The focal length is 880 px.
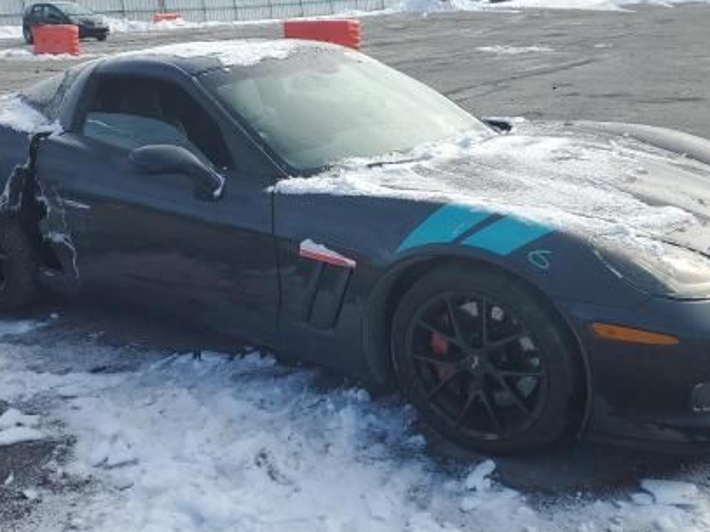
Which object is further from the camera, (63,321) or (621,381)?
(63,321)

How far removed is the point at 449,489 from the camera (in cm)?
288

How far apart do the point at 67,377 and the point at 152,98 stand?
1298 mm

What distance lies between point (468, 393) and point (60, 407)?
5.57ft

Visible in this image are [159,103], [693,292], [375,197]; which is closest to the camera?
[693,292]

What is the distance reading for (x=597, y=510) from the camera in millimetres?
2732

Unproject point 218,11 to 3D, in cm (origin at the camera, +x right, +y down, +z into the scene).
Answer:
(-662, -1241, 4324)

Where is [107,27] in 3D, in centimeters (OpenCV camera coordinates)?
(-820, -792, 2947)

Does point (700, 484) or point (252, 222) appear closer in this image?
point (700, 484)

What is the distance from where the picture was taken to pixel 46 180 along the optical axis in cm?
425

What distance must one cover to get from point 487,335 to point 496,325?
1.9 inches

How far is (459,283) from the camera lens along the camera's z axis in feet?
9.73

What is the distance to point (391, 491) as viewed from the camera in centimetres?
288

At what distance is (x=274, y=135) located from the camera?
12.1ft

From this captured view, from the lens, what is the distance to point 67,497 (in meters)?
2.98

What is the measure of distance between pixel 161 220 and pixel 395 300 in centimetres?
119

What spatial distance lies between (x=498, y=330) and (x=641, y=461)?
670mm

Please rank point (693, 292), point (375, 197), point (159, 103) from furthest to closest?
point (159, 103), point (375, 197), point (693, 292)

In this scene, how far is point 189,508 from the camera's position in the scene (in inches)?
112

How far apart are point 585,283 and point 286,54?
2.12 meters

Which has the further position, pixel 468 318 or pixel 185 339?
pixel 185 339

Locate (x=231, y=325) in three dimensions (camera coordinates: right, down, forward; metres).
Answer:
(-0.51, 0.25, 3.66)

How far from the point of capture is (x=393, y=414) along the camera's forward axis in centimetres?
337
